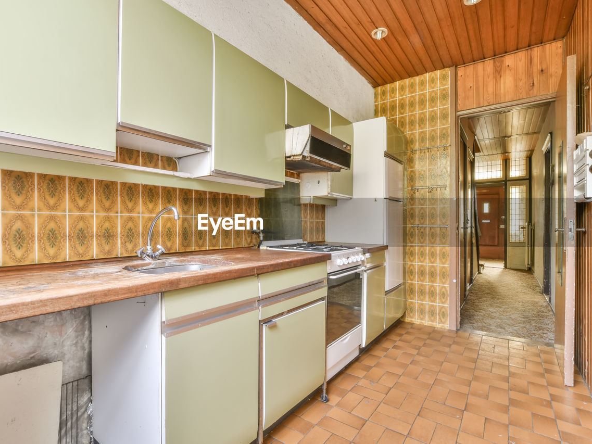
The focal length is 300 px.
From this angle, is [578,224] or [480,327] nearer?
[578,224]

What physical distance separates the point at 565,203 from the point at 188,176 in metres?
2.67

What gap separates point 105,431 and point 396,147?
3212 millimetres

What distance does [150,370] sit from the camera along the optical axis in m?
1.05

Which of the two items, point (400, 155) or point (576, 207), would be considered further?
point (400, 155)

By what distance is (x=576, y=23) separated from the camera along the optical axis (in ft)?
8.23

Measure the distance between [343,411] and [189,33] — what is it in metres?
2.21

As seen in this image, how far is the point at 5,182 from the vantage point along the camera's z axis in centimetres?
115

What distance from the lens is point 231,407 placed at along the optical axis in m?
1.28

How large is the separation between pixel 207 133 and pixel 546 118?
5145 millimetres

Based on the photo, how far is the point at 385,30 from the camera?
280 centimetres

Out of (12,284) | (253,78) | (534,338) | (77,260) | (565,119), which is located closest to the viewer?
(12,284)

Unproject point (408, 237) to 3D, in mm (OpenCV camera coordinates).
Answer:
(1308, 177, 3596)

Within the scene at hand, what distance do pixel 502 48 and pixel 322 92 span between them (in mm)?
1821

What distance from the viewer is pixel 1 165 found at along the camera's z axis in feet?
3.30

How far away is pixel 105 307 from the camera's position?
1261mm

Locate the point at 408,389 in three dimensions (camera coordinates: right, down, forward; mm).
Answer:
(753, 1131, 2080)

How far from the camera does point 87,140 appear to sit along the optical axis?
107cm

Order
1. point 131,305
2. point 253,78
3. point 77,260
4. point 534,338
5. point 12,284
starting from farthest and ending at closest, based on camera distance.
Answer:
point 534,338, point 253,78, point 77,260, point 131,305, point 12,284

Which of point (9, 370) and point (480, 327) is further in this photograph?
point (480, 327)

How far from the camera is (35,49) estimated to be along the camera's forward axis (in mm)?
928

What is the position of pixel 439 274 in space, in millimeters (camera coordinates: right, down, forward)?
(1568, 573, 3403)

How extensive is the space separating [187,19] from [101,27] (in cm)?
45
